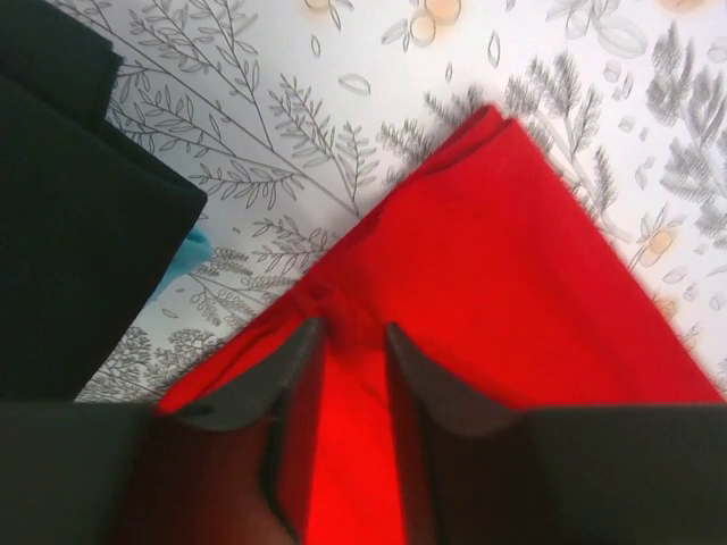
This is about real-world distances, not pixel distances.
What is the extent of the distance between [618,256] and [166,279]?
0.185 meters

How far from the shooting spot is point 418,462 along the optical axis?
69mm

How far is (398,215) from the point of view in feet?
0.569

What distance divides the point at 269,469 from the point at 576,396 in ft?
0.671

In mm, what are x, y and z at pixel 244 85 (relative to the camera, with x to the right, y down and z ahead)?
(-38, -66, 153)

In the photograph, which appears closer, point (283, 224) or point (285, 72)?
point (285, 72)

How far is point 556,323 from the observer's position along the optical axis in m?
0.202

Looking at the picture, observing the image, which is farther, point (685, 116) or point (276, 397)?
point (685, 116)

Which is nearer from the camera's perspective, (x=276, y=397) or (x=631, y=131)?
(x=276, y=397)

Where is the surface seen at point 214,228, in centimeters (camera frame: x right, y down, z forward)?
(-5.4, -1.8, 17.1)

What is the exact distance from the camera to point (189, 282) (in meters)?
0.179

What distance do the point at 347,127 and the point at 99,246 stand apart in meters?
0.091

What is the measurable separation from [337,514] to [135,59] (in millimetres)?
227

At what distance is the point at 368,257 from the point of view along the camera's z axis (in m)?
0.179

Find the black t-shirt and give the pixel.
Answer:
[80,204]

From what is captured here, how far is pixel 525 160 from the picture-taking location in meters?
0.168

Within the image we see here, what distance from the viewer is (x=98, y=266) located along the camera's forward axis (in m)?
0.121

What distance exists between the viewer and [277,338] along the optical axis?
18.9 centimetres
